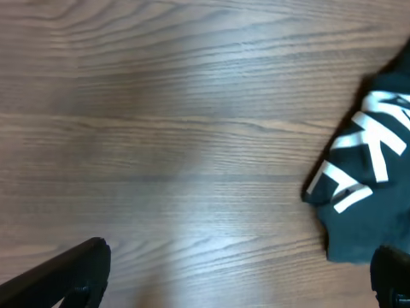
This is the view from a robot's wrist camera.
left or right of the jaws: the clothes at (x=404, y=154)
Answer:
Right, that's it.
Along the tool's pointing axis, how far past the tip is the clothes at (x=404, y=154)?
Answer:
I'd say 22.0 centimeters.
